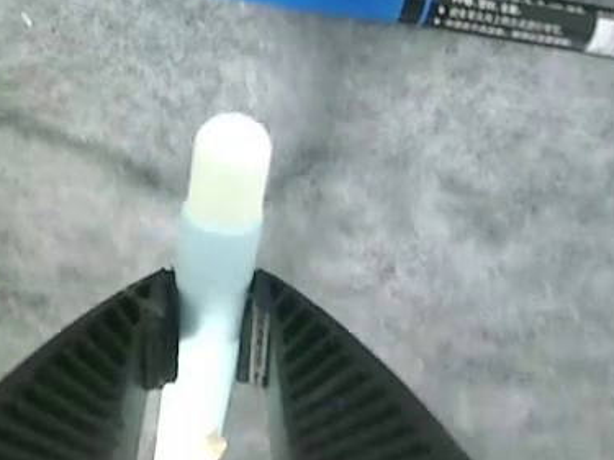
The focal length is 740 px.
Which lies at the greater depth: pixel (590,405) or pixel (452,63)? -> Pixel (590,405).
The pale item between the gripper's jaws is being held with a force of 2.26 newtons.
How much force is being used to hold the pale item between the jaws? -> 2.26 newtons
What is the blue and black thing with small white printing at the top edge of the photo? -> It looks like a marker or pen, only partly in view.
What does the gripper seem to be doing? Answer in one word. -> Grasping
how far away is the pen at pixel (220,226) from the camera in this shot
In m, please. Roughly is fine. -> 0.12 m.
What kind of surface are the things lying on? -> They are on a mottled grey surface.
